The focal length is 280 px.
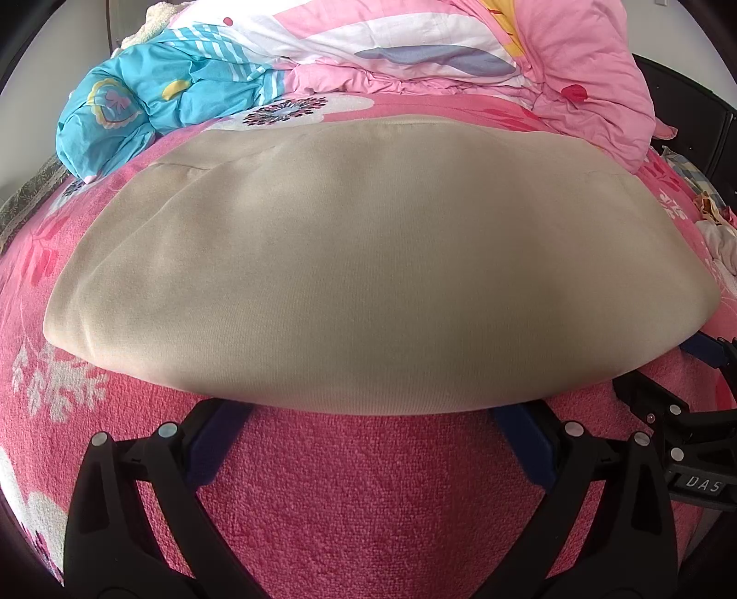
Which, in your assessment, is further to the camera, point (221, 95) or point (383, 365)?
point (221, 95)

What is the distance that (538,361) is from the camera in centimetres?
6.9

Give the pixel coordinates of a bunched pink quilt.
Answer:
[529, 55]

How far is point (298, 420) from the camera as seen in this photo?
90 mm

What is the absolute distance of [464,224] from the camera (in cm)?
9.1

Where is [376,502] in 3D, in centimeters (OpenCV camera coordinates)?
(0.1, 6.5, 7.5)

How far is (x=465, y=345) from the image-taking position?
0.233 ft

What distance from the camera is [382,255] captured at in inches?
3.37

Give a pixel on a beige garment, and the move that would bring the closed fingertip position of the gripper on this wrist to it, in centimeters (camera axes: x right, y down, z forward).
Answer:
(368, 257), offset (-0.1, -4.7, -4.5)

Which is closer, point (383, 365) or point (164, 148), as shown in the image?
point (383, 365)

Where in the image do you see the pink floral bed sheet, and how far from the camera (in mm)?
(368, 497), 76 mm

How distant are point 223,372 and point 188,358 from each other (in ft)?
0.044

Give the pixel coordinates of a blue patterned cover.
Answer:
(152, 106)

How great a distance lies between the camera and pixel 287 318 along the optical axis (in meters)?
0.076

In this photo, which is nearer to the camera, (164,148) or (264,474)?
(264,474)

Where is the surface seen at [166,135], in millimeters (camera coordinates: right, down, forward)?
(-342, -271, 321)

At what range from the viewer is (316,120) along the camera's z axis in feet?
0.918

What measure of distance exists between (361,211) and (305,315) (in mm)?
43

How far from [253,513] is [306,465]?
0.088 ft

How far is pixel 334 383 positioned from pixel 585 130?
510 millimetres

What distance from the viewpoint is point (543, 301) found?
7.6cm
